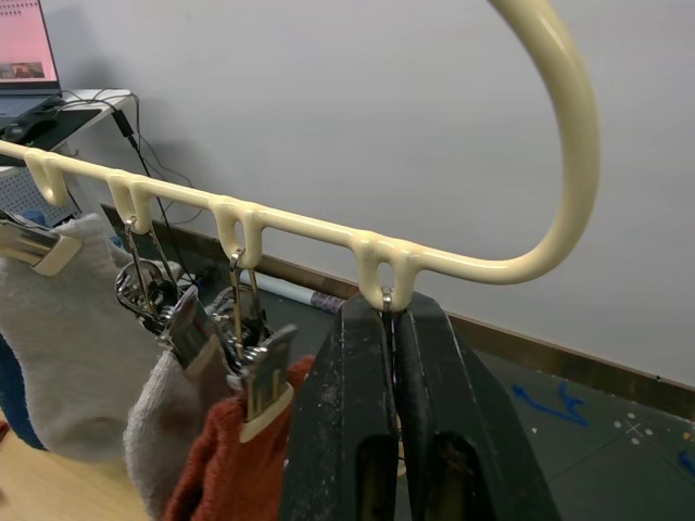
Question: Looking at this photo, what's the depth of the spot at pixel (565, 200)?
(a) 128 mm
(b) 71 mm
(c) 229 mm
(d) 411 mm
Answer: b

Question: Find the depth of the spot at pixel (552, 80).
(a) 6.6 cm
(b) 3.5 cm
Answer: a

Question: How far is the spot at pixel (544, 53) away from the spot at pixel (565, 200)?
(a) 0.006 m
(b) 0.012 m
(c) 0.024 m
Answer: c

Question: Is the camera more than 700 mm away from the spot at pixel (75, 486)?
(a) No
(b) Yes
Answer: a

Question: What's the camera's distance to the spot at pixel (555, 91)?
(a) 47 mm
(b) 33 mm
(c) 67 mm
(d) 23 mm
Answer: c

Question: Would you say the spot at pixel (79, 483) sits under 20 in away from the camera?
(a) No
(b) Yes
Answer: b

